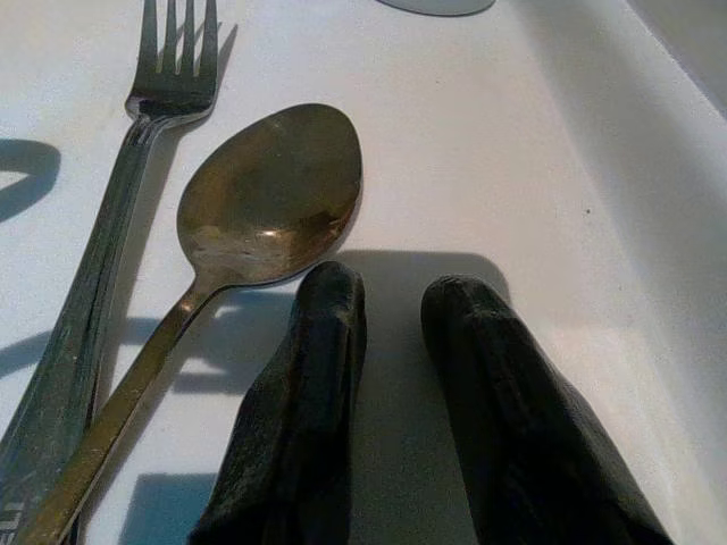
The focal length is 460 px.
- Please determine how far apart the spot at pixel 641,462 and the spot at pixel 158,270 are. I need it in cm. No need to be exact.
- 11cm
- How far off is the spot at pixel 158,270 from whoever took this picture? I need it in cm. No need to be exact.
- 11cm
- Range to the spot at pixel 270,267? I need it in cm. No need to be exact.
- 10cm
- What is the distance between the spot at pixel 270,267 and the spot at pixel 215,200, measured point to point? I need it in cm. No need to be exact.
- 2cm
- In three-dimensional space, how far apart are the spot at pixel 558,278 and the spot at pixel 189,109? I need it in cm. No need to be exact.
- 11cm
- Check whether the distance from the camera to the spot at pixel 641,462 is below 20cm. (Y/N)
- Y
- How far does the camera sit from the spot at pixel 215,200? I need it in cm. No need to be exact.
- 11cm
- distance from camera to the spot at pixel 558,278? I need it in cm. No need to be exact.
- 12cm
